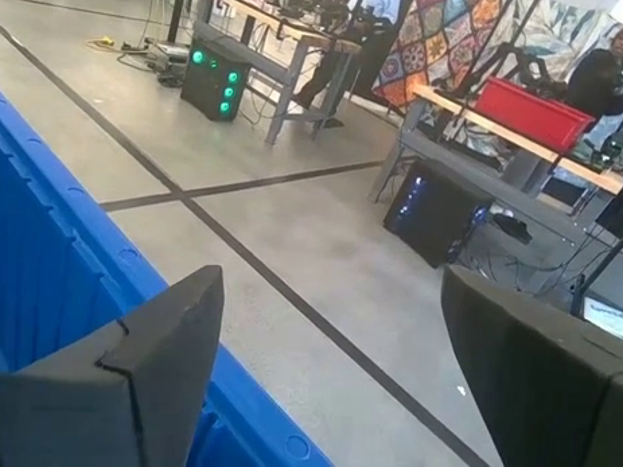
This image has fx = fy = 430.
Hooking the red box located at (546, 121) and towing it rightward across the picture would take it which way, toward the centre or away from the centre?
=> Away from the centre.
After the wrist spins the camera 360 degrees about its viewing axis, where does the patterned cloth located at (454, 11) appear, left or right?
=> Right.
